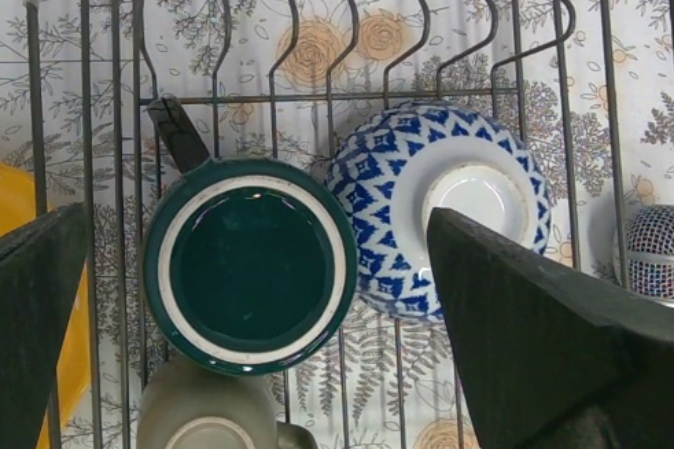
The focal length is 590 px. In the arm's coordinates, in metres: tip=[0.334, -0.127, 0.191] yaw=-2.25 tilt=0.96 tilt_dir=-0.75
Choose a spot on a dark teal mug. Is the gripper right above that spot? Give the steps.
Dark teal mug: at (247, 253)
Going straight down, the gripper lands at: (237, 213)
Error right in the picture ~ 0.003 m
Error up in the picture ~ -0.014 m
Picture right, in the arm's axes = (cos(yaw), sin(yaw)) = (cos(-2.25), sin(-2.25)) = (-0.628, -0.778)
Picture up, in the arm's axes = (-sin(yaw), cos(yaw)) = (0.778, -0.628)
Move = error right * picture right + error up * picture up = 0.003 * (-0.628, -0.778) + (-0.014) * (0.778, -0.628) = (-0.013, 0.006) m
New position = tip + move = (0.334, -0.127) + (-0.013, 0.006) = (0.321, -0.121) m
Length of the move = sqrt((-0.013)**2 + 0.006**2) = 0.014 m
Lined up (within 0.02 m)? 0.014 < 0.02, so yes
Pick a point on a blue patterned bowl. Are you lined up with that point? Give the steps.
Blue patterned bowl: at (430, 157)
Going straight down, the gripper lands at: (237, 213)
Error right in the picture ~ 0.089 m
Error up in the picture ~ 0.024 m
Picture right, in the arm's axes = (cos(yaw), sin(yaw)) = (cos(-2.25), sin(-2.25)) = (-0.628, -0.778)
Picture up, in the arm's axes = (-sin(yaw), cos(yaw)) = (0.778, -0.628)
Move = error right * picture right + error up * picture up = 0.089 * (-0.628, -0.778) + 0.024 * (0.778, -0.628) = (-0.037, -0.084) m
New position = tip + move = (0.334, -0.127) + (-0.037, -0.084) = (0.297, -0.211) m
Length of the move = sqrt((-0.037)**2 + (-0.084)**2) = 0.092 m
Lined up (within 0.02 m)? 0.092 >= 0.02, so no
